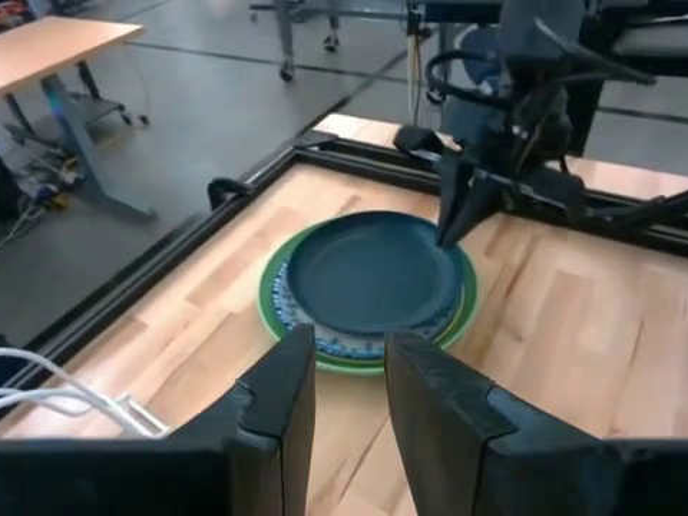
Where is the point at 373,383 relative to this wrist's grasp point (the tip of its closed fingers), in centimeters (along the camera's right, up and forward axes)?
(2.8, -10.9, 36.9)

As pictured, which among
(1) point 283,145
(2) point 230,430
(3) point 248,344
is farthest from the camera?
(1) point 283,145

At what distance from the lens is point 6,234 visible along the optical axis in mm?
2166

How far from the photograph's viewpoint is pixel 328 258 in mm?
573

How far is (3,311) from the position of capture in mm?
1803

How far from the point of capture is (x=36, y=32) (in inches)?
76.25

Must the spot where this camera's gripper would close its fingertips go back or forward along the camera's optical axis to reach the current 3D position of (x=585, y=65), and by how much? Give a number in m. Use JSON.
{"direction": "forward", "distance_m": 0.264}

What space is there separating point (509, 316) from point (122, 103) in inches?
128.29

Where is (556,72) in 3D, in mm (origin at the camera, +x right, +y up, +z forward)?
(171, 150, 388)

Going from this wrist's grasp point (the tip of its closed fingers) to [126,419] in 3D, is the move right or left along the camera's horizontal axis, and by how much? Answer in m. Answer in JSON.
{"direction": "left", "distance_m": 0.218}

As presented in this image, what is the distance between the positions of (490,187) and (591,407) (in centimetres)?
22.5

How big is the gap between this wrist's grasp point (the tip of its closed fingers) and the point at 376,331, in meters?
0.376

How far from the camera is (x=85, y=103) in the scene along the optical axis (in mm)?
2984

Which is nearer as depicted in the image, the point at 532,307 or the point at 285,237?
the point at 532,307

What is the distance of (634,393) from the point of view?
1.489 feet

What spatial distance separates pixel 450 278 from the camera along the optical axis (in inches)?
20.58

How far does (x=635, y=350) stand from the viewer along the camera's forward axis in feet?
1.600

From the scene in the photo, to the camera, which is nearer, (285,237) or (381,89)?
(285,237)

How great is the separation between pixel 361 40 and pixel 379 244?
3524 mm

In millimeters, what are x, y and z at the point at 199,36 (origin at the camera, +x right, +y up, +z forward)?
(-1302, 1999, 4096)

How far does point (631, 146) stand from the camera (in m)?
2.235

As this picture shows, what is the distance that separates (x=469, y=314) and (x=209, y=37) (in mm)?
4288

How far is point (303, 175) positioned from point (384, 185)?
14.1cm

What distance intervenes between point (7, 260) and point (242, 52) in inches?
96.97

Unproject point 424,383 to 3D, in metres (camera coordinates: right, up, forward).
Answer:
(0.013, -0.021, 0.077)

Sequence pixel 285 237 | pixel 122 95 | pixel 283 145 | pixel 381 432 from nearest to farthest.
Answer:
pixel 381 432 < pixel 285 237 < pixel 283 145 < pixel 122 95

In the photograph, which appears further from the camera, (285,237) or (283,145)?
(283,145)
